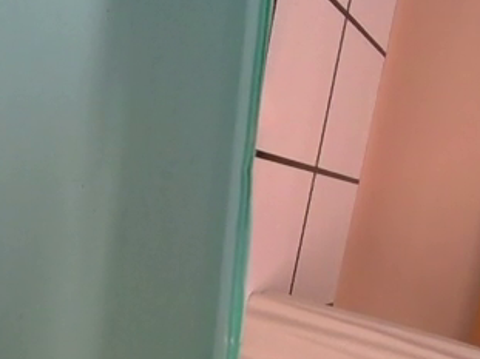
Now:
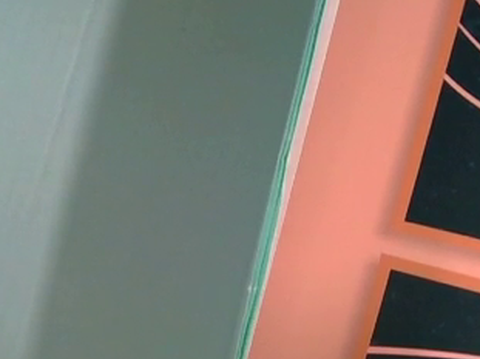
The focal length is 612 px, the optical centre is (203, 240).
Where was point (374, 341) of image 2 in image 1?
out of view
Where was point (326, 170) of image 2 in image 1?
[442, 59]
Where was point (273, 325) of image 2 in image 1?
[393, 238]
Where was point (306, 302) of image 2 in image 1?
[428, 209]
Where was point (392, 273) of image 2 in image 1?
out of view
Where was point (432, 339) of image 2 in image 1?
out of view
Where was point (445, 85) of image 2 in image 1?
out of view
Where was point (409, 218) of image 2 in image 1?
out of view
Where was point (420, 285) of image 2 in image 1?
out of view
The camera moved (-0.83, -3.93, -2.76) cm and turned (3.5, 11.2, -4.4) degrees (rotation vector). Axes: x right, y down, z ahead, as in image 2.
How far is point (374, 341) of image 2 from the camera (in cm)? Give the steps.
Match in image 1: out of view, so can't triangulate
Depth: about 52.6 cm
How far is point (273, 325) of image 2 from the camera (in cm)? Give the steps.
Match in image 1: (393, 238)
Lens distortion: small
Without the rotation = (393, 238) rotated by (-3.5, -11.2, 4.4) degrees = (266, 284)
Shift in y = 284 - 325 = -41 px
Pixels from centre = 284 - 240 = 44 px
Depth = (focal length * move down - pixels from centre * move ahead) / shift = (612 * (-3.93) - 44 * (-2.76)) / (-41) = (-2405.16 - (-121.44)) / (-41) = -2283.72 / (-41) = 55.7 cm
